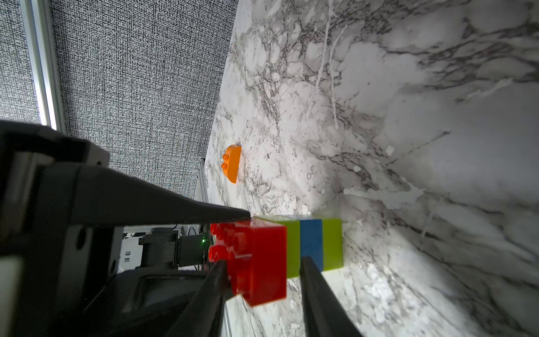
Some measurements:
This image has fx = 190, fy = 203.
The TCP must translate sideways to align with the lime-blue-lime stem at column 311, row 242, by 31 millimetres right.
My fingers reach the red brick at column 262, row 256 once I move 0 millimetres left, 11 millimetres up and 1 millimetre back.
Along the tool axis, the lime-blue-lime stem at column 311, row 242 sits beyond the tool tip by 25 millimetres.
